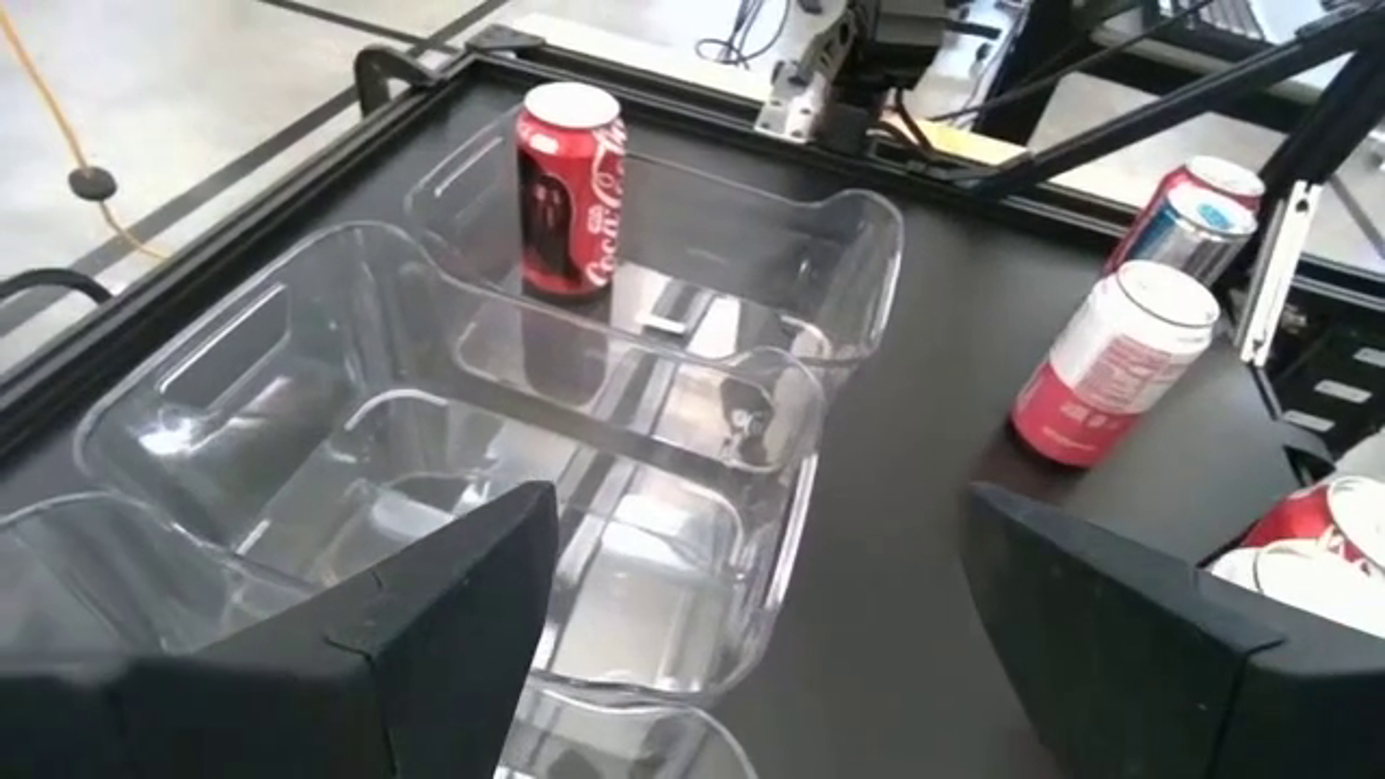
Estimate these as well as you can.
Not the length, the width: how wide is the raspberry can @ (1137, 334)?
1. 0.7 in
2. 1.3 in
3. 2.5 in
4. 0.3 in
3
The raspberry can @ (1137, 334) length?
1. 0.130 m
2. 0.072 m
1
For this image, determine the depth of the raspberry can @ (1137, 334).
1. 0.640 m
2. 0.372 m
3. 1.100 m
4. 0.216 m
2
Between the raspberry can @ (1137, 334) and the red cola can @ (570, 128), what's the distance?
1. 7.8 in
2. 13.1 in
2
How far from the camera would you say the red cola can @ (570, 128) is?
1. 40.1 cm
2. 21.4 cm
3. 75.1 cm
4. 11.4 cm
1
